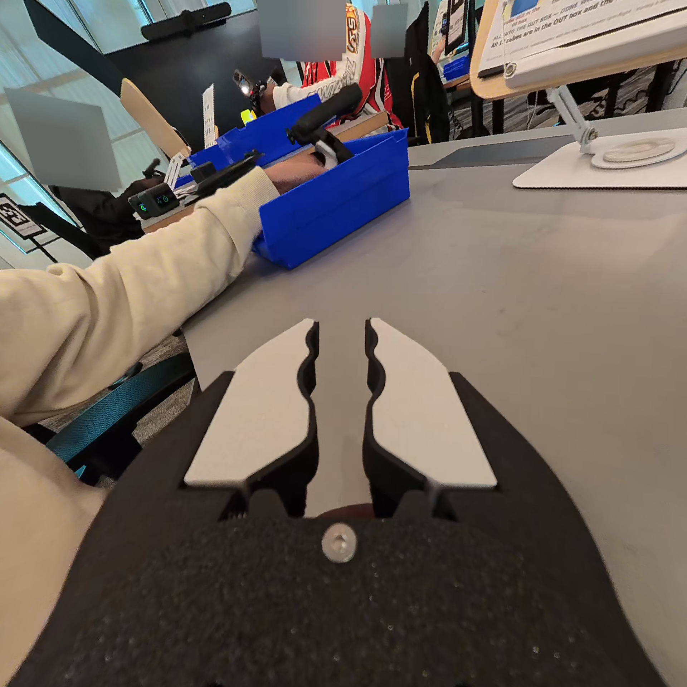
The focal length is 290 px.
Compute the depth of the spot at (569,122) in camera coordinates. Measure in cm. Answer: 37 cm.
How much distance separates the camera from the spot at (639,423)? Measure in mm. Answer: 151 mm from the camera.
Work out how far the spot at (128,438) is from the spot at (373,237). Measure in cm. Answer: I get 48 cm.
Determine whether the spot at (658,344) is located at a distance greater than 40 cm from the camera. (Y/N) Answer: N
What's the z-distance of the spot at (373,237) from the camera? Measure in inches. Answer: Roughly 18 in.
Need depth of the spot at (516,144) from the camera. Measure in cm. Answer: Close to 55 cm.
